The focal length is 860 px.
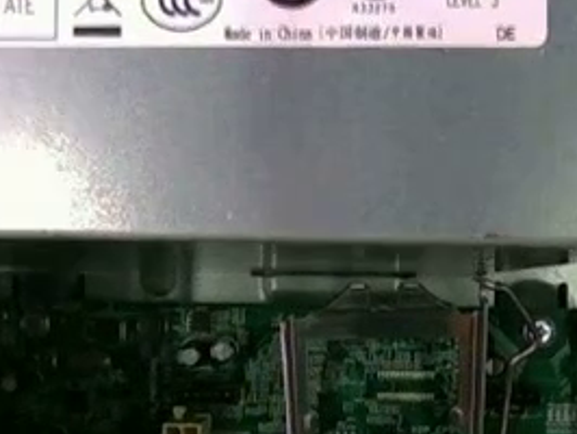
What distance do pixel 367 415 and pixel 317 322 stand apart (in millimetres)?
28

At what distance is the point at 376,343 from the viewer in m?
0.222

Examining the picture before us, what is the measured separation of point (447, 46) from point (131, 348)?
162 mm

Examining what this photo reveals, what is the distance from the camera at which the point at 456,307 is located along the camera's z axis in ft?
0.720

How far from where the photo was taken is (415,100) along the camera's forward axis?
0.085m

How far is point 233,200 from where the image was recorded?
8.5 centimetres

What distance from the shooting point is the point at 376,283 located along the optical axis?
0.224 metres

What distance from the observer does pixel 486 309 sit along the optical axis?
8.44 inches

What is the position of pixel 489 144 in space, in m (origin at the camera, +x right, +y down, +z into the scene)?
(0.020, -0.007, 0.084)

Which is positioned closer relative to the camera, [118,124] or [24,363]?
[118,124]

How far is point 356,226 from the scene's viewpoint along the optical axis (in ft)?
0.277

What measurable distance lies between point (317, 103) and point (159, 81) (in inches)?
0.62

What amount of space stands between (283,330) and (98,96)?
0.142 metres

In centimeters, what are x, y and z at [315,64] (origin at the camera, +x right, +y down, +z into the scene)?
(0.3, -1.5, 8.6)

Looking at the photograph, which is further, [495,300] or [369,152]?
[495,300]

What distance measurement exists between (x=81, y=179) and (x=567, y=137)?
0.048m

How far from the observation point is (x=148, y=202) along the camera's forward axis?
86mm

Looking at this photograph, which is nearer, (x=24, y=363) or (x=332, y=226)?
(x=332, y=226)

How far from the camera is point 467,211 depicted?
84 millimetres

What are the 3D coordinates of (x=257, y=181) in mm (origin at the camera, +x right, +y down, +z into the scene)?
(-3, -3, 85)

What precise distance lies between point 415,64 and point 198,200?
0.082 feet
